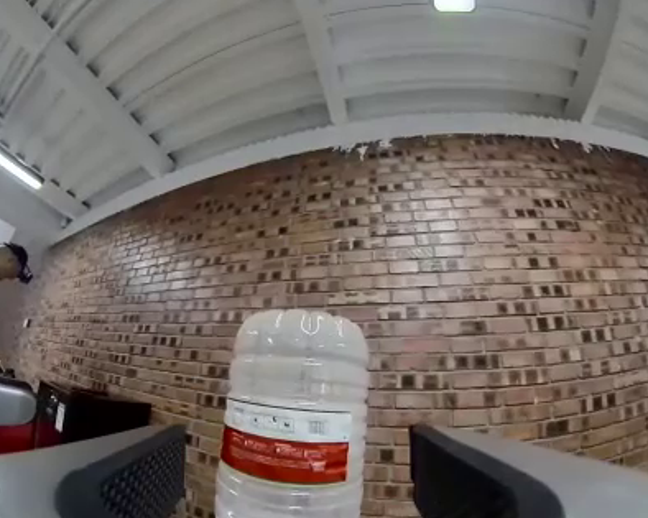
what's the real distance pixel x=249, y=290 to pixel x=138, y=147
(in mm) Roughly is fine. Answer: Approx. 1610 millimetres
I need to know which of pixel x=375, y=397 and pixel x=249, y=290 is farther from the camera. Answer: Pixel x=249, y=290
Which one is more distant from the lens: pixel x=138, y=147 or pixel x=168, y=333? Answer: Pixel x=138, y=147
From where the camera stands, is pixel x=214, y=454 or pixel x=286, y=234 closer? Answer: Pixel x=214, y=454
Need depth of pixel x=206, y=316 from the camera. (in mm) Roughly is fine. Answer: Approx. 1031 millimetres
